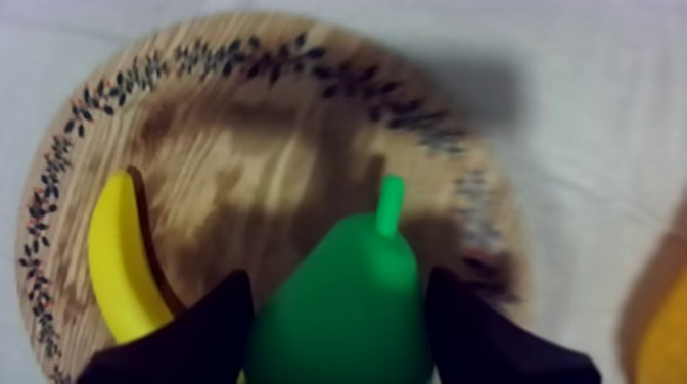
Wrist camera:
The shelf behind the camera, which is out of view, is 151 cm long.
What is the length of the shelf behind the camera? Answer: 151 cm
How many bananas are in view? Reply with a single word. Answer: One
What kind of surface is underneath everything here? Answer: A whitish, cloth-like surface
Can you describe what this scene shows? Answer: A gripper with two dark fingers is around a green, pear-shaped object with a bright green stem. Below it is a round wooden board with a leafy pattern around its rim, and a yellow toy-like banana lies on the left. The board rests on a pale surface, and part of an orange-yellow object shows at the right edge.
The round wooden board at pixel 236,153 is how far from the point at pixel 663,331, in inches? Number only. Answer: 10.9
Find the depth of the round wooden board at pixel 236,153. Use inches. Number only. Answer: 7.3
